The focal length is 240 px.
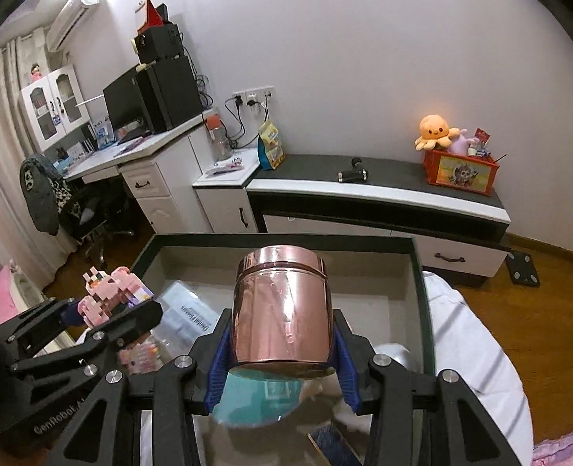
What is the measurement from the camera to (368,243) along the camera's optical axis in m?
0.207

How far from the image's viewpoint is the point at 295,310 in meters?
0.084

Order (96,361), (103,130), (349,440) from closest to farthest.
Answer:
(96,361), (349,440), (103,130)

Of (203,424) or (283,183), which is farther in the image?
(283,183)

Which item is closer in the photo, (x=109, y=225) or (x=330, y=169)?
(x=330, y=169)

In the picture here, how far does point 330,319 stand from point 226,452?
0.147 m

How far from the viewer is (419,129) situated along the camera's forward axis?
94.2cm

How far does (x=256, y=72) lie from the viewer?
1017mm

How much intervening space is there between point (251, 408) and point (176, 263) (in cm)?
20.0

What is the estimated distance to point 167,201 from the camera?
104.7 centimetres

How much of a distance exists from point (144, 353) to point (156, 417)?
0.534 ft

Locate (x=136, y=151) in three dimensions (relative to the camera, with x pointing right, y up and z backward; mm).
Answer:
(-655, 373, -876)

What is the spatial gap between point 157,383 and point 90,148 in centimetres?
259.4

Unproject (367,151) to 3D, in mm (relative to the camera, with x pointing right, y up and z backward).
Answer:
(403, 414, -1118)

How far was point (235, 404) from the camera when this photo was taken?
0.125 meters

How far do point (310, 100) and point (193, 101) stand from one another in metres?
0.606

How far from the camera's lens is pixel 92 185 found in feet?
4.384

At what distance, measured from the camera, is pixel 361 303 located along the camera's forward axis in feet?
0.692

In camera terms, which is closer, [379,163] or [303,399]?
[303,399]

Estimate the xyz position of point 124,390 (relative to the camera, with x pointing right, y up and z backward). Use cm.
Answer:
(-5.2, -4.9, -5.2)

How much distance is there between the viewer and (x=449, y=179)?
83.7 centimetres

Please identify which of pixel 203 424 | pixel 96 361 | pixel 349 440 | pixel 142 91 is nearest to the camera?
pixel 96 361

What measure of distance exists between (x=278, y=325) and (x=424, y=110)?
117.9 centimetres
